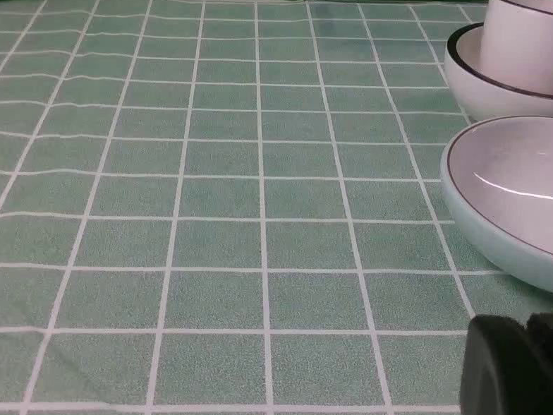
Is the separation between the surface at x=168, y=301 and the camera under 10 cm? No.
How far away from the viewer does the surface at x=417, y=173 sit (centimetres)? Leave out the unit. 38.7
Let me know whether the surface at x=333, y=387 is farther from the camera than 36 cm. No.
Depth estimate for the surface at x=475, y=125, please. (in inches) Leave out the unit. 13.9
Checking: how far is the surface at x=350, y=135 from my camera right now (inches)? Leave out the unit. 16.4
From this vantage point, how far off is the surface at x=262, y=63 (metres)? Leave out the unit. 0.494
